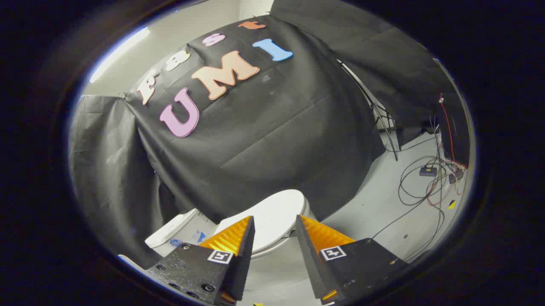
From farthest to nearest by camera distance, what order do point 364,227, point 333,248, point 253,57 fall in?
1. point 253,57
2. point 364,227
3. point 333,248

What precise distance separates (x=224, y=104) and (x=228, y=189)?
0.515 meters

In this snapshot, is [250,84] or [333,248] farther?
[250,84]

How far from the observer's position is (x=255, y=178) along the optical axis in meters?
0.669

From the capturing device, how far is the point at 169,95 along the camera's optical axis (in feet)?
1.998

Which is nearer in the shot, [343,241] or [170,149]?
[343,241]

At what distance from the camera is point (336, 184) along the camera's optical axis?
0.669 metres

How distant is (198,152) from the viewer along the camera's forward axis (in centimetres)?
65.3

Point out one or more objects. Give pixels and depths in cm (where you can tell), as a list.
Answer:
- small black box [428,171]
- pale floor [374,204]: 43.4 cm
- cistern [179,231]: 31.4 cm
- bowl [276,265]

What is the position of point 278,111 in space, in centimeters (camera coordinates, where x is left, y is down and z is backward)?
(-0.9, -24.4, -62.8)

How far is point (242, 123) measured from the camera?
0.640 metres

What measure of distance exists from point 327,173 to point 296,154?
0.196 metres

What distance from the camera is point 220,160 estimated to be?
657 mm

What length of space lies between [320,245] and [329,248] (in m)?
0.014

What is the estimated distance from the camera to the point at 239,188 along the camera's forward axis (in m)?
0.678

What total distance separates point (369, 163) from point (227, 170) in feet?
2.662

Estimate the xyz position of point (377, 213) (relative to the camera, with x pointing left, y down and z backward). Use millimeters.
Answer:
(-394, 261, -378)

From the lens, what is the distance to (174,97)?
2.009ft
